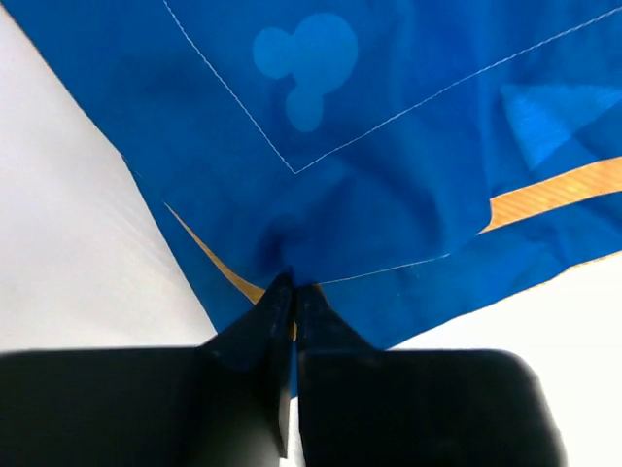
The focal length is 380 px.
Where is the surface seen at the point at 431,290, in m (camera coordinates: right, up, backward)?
(0.045, -0.020, -0.145)

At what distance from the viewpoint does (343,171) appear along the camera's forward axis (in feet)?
0.44

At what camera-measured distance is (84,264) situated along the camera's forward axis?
0.14 m

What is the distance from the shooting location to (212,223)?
0.464 ft

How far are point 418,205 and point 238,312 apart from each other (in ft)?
0.26

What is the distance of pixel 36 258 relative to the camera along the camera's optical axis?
14.2 centimetres

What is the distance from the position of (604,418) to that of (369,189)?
0.15 m

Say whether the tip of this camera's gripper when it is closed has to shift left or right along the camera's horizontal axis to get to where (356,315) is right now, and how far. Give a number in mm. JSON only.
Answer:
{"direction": "right", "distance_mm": 22}

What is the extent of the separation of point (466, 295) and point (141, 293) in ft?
0.41

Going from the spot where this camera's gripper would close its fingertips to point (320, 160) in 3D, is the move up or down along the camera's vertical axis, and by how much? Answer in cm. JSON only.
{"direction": "up", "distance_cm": 4.4}

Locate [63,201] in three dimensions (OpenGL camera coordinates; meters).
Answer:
(-0.092, 0.014, -0.138)

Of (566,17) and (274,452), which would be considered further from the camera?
(566,17)

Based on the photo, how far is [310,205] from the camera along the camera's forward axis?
0.448ft

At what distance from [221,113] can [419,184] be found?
7.3cm

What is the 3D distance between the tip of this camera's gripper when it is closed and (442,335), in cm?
6.3

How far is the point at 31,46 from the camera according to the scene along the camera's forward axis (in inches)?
5.00

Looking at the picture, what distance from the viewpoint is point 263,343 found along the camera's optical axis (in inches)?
3.19

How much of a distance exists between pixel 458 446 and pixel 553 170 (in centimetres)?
13.0

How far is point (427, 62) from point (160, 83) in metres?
0.09

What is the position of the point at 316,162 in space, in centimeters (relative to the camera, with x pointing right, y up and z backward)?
(0.1, 2.7, -13.5)

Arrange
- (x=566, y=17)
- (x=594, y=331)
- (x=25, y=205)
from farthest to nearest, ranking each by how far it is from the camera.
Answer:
(x=594, y=331) → (x=25, y=205) → (x=566, y=17)

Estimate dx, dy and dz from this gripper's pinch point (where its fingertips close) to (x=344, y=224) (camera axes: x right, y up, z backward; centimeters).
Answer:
(1.7, 2.1, 1.5)

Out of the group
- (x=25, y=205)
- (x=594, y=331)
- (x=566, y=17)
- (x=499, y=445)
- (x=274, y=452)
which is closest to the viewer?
(x=499, y=445)

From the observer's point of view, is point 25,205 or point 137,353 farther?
point 25,205

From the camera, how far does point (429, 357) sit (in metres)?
0.03

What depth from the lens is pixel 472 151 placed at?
128mm
